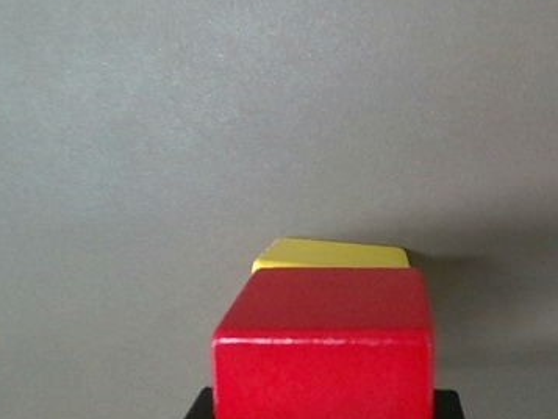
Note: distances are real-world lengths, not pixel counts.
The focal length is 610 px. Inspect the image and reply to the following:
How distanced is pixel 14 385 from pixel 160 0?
0.16 metres

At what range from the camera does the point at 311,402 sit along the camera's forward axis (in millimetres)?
134

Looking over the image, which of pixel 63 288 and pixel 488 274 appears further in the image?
pixel 63 288

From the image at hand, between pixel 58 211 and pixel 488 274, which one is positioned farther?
pixel 58 211

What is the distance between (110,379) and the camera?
25.3 cm

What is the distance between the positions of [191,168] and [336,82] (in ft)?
0.21

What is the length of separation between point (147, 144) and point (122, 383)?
0.10 metres

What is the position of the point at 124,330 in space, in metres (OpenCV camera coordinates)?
(-0.060, 0.047, 0.249)

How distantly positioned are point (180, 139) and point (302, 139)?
46 millimetres

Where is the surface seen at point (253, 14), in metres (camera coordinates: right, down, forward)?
(-0.009, -0.072, 0.225)

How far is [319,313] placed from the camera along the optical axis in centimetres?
14.3

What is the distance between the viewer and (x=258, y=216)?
235 mm

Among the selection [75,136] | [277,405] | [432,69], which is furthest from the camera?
[75,136]

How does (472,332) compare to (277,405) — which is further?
(472,332)

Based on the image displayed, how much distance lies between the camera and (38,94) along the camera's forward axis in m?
0.24

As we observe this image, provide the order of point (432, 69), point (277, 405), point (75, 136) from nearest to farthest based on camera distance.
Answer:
1. point (277, 405)
2. point (432, 69)
3. point (75, 136)

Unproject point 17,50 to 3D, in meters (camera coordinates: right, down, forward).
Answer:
(-0.097, -0.060, 0.241)

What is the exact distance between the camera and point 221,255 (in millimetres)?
239

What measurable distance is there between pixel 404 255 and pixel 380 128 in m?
0.05

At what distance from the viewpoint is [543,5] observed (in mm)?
208

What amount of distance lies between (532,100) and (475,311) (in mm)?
83

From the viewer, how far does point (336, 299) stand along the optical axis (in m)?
0.15

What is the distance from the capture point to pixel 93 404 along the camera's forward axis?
0.839 feet
